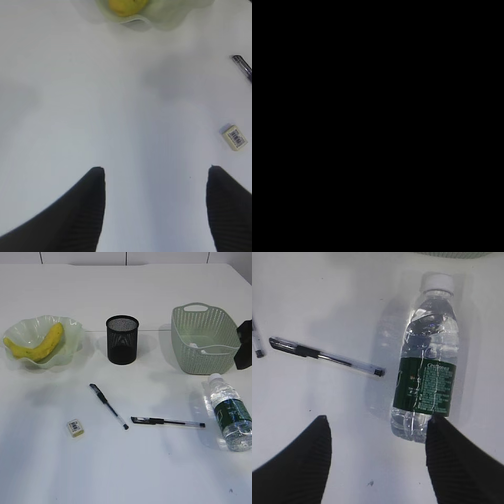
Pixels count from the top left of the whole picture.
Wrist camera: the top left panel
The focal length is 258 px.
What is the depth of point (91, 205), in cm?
9.5
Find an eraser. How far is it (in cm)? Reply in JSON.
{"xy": [235, 137], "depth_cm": 36.9}
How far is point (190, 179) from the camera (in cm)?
35.9
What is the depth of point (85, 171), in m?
0.335
